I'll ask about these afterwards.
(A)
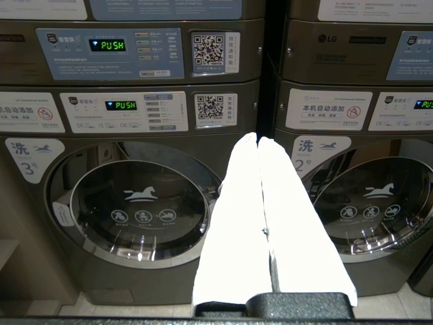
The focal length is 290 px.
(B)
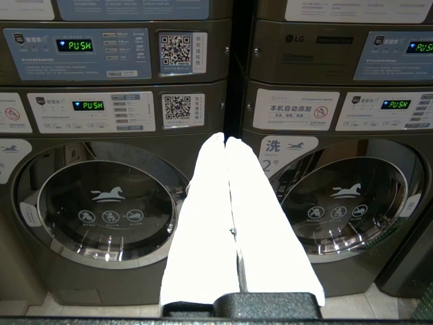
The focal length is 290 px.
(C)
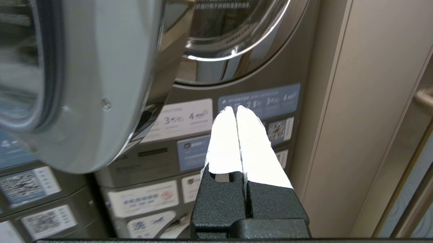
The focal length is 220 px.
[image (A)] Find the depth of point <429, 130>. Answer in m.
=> Roughly 0.736 metres
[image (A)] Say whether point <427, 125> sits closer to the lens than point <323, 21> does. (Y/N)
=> N
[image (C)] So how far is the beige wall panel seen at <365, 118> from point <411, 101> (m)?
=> Roughly 0.191 metres
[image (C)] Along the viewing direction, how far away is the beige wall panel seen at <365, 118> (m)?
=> Roughly 0.794 metres
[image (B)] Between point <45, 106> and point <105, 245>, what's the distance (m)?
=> Roughly 0.543 metres
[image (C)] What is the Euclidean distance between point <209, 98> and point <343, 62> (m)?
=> Roughly 0.403 metres
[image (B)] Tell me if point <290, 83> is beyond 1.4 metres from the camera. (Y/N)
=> N
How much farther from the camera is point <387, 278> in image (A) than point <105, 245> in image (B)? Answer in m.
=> 0.192 metres
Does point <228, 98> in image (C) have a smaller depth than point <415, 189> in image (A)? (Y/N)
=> Y
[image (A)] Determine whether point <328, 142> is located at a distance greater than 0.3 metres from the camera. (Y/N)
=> Y
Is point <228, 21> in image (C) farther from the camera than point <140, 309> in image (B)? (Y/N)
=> N
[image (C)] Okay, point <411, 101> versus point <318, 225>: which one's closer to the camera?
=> Point <411, 101>
